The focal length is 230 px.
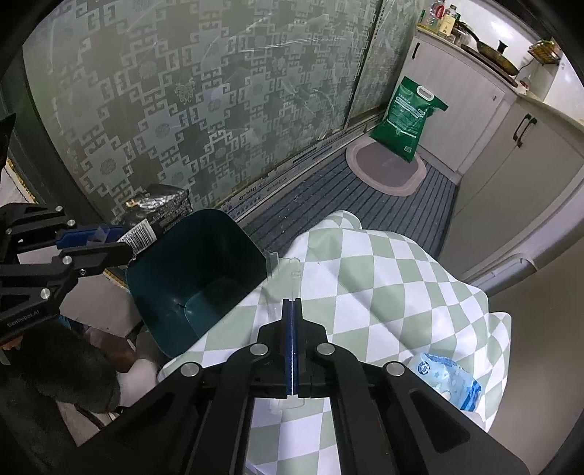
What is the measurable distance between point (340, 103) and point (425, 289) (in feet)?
2.535

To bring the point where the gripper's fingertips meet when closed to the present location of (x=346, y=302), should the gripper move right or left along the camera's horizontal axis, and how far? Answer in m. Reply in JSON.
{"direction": "right", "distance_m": 0.042}

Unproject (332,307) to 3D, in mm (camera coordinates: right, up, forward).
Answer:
(31, -46, 164)

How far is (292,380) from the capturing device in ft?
0.232

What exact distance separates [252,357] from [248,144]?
527 millimetres

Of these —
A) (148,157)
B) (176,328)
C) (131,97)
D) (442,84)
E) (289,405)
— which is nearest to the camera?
(289,405)

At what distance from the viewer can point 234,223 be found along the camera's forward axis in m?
0.380

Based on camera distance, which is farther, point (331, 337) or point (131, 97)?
point (131, 97)

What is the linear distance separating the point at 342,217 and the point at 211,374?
0.710 ft

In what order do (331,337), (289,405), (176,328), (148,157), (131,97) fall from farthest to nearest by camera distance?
(176,328)
(148,157)
(131,97)
(331,337)
(289,405)

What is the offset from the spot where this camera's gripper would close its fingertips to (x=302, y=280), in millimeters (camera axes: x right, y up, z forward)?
(7, 11, 38)

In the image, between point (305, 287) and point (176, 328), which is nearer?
point (305, 287)

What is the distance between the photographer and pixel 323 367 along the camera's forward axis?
2.96 inches

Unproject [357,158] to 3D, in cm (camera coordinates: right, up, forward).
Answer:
(31.3, 41.3, 96.7)

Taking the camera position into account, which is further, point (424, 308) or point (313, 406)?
point (424, 308)

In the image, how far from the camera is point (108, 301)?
355 mm

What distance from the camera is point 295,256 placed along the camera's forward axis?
0.565ft

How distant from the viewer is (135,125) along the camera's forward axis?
0.246m

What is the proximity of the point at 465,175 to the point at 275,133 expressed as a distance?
1.058 metres

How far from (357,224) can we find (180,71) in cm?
35.7

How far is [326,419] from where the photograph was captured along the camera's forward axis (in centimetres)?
12.3

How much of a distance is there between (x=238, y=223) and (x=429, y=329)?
0.613 metres

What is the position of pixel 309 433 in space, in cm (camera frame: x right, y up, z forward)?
(1.2, -12.9, 11.5)

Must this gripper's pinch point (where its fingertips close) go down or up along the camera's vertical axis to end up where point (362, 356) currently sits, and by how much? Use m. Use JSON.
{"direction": "down", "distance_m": 0.047}

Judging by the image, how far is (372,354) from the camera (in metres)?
0.151

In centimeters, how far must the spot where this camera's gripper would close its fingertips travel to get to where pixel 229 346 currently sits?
5.3

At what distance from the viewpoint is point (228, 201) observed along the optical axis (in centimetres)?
59.4
